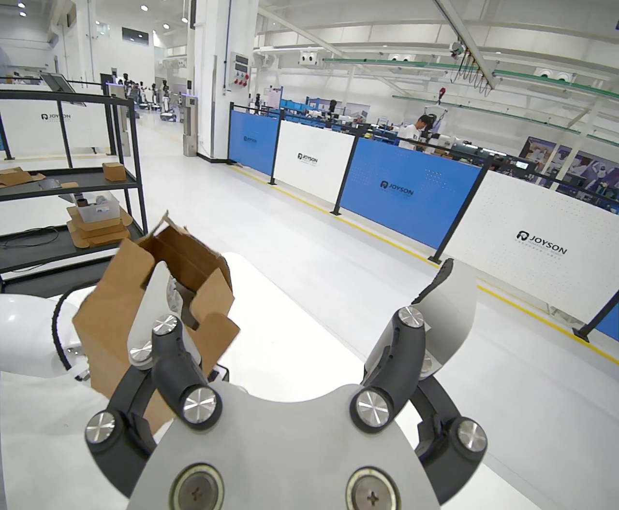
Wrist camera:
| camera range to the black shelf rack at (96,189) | 113 centimetres |
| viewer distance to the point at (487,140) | 383 centimetres |
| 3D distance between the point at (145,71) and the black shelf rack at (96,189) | 502 centimetres |
